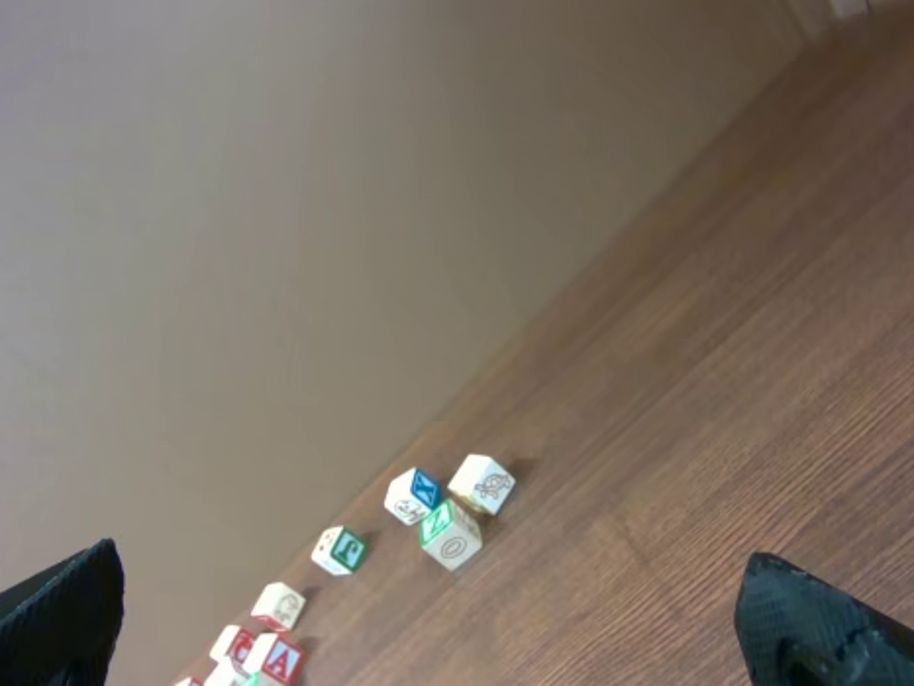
**Question:** Planning a pinch grasp: is the pale cube at pixel column 448, row 528 narrower than the 8.7cm finger gap?
1) Yes 2) No
**Answer:** 1)

**Question:** How far would I have to move to get from the green-trimmed cube at pixel column 340, row 553 to the pale cube at pixel column 448, row 528 in a straight line?
1) 34.4cm 2) 15.8cm
**Answer:** 2)

**Question:** Nearer to camera: the green-trimmed cube at pixel column 340, row 553, or the pale cube at pixel column 448, row 528?
1) the green-trimmed cube 2) the pale cube
**Answer:** 2)

